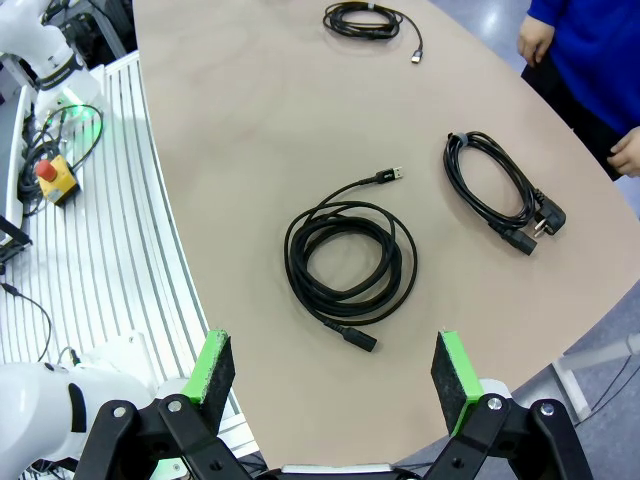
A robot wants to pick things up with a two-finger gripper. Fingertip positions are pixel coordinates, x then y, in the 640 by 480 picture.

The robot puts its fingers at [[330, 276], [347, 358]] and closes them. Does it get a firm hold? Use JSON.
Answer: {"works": true}

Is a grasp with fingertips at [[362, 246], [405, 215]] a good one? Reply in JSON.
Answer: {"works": true}

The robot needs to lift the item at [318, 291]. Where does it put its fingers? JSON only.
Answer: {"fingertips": [[370, 254], [424, 248]]}

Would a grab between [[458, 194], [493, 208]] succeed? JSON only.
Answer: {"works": false, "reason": "too_narrow"}

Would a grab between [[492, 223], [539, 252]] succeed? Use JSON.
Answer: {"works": false, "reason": "finger_hits_object"}

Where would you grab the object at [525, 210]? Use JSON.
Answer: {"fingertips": [[510, 212], [539, 252]]}

